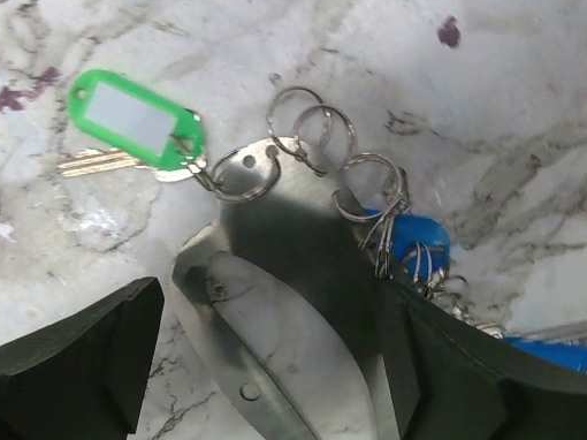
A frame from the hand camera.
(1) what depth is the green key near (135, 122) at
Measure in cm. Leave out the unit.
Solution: 15.6
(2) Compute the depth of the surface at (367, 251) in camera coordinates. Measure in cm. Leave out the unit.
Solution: 16.3
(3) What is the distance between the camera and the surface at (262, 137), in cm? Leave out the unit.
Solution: 15.8
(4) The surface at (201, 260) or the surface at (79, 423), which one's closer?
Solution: surface at (79, 423)
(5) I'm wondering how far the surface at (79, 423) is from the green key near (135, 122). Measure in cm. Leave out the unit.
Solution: 10.1
